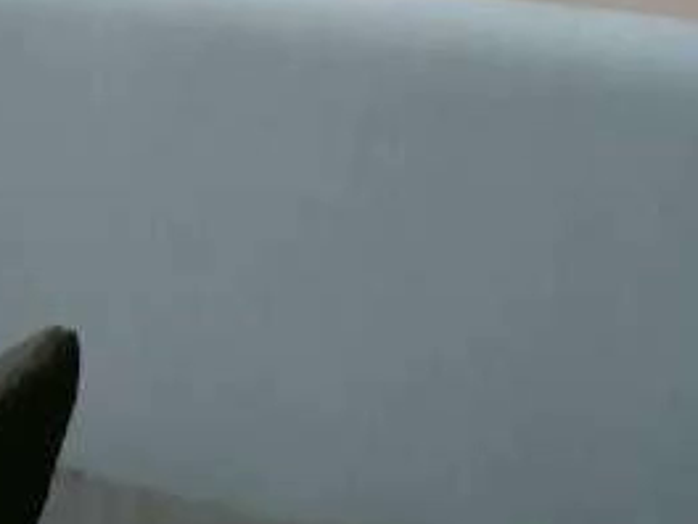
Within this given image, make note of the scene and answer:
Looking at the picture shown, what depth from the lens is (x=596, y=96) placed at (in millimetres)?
746

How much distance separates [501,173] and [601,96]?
0.095m

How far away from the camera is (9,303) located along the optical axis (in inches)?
32.55

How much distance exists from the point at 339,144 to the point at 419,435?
0.211 metres

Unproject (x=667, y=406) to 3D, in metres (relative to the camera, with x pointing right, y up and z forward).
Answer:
(0.283, -0.097, 0.764)

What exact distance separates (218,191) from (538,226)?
11.27 inches

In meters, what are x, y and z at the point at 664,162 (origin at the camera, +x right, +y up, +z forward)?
(0.268, 0.062, 0.745)

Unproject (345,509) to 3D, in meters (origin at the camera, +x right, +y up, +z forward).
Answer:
(-0.004, -0.177, 0.811)

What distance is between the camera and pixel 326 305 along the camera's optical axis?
791 millimetres

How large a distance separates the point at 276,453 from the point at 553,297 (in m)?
0.278

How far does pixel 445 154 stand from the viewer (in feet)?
2.507

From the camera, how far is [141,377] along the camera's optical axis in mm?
819

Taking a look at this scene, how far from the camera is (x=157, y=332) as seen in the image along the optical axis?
81.2 cm

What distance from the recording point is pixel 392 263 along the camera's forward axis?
2.558 ft

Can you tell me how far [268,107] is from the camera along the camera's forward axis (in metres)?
0.778

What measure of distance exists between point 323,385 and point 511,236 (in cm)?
19.8

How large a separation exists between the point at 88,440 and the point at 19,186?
19.2 cm

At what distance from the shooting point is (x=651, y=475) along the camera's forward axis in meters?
0.773
